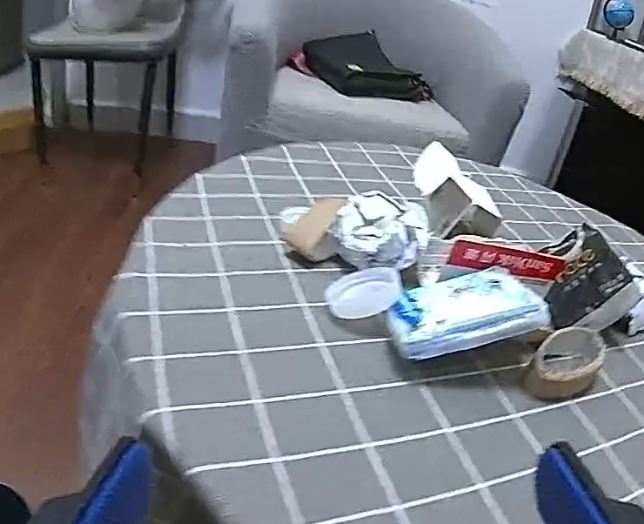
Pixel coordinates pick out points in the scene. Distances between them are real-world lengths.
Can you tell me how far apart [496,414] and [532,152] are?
1796mm

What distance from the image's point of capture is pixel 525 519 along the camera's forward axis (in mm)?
192

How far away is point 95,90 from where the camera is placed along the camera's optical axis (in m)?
1.738

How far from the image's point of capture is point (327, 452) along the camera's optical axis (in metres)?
0.209

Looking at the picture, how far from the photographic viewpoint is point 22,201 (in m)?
1.326

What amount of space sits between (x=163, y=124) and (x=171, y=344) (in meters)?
1.719

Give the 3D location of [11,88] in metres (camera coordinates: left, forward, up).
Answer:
(1.491, 2.168, 0.856)

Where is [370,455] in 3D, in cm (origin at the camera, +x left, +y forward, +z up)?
(-2.0, 21.2, -8.0)

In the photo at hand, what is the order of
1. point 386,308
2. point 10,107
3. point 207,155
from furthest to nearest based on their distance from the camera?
point 10,107 → point 207,155 → point 386,308

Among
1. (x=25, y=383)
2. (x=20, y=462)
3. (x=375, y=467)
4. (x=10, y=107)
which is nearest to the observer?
(x=375, y=467)

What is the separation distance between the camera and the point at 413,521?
7.34 inches

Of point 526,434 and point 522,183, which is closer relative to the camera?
point 526,434

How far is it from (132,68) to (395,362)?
5.791 ft

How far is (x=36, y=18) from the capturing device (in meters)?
2.478

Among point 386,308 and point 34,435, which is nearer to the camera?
point 386,308

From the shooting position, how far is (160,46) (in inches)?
50.35

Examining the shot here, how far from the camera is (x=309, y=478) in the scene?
0.648ft

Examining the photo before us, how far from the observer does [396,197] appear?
0.437 metres

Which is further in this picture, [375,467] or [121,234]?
[121,234]

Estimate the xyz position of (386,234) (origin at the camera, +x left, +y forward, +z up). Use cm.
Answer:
(-3.7, 30.6, 1.6)

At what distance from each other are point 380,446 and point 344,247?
13.5cm

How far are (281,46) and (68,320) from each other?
35.73 inches

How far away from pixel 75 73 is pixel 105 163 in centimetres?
44.5
